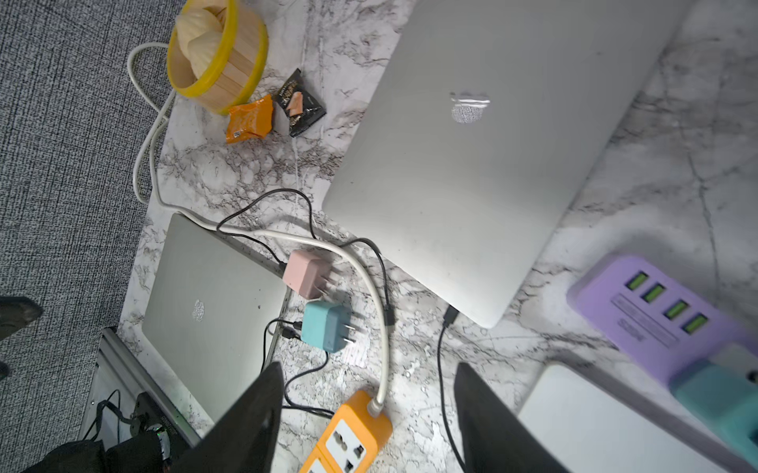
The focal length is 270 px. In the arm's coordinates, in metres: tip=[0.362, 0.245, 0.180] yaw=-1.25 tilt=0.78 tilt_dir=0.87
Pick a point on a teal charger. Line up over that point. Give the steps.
Teal charger: at (325, 317)
Going straight down, the gripper lands at: (455, 322)
Offset right in the image: about -0.129 m
Offset up in the image: about -0.002 m
Image right, in the arm's axes = (cos(yaw), sin(yaw)) = (cos(-1.25), sin(-1.25)) = (0.315, -0.949)
Image up, in the arm's axes = (-sin(yaw), cos(yaw)) = (0.949, 0.315)
Move = offset right * image right + offset up * image up = -0.129 * (0.315, -0.949) + (-0.002) * (0.949, 0.315) = (-0.043, 0.122) m
Goal = tip + move = (0.362, 0.245) + (-0.043, 0.122) = (0.319, 0.367) m
Length of the move = sqrt((-0.043)^2 + 0.122^2) = 0.129 m
Lined up to begin with (within 0.02 m)? 0.129 >= 0.02, so no
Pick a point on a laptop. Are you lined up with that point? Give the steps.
Laptop: at (459, 194)
Going straight down, the gripper lands at: (455, 322)
Offset right in the image: about 0.009 m
Offset up in the image: about 0.107 m
Image right, in the arm's axes = (cos(yaw), sin(yaw)) = (cos(-1.25), sin(-1.25)) = (0.315, -0.949)
Image up, in the arm's axes = (-sin(yaw), cos(yaw)) = (0.949, 0.315)
Move = offset right * image right + offset up * image up = 0.009 * (0.315, -0.949) + 0.107 * (0.949, 0.315) = (0.104, 0.025) m
Goal = tip + move = (0.362, 0.245) + (0.104, 0.025) = (0.466, 0.270) m
Length of the move = sqrt(0.104^2 + 0.025^2) = 0.107 m
Lined up (within 0.02 m)? 0.107 >= 0.02, so no
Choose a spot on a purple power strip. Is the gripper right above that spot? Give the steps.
Purple power strip: at (664, 343)
Going straight down, the gripper lands at: (455, 322)
Offset right in the image: about 0.125 m
Offset up in the image: about -0.001 m
Image right, in the arm's axes = (cos(yaw), sin(yaw)) = (cos(-1.25), sin(-1.25)) = (0.315, -0.949)
Image up, in the arm's axes = (-sin(yaw), cos(yaw)) = (0.949, 0.315)
Move = offset right * image right + offset up * image up = 0.125 * (0.315, -0.949) + (-0.001) * (0.949, 0.315) = (0.038, -0.119) m
Goal = tip + move = (0.362, 0.245) + (0.038, -0.119) = (0.400, 0.126) m
Length of the move = sqrt(0.038^2 + (-0.119)^2) = 0.125 m
Lined up (within 0.02 m)? 0.125 >= 0.02, so no
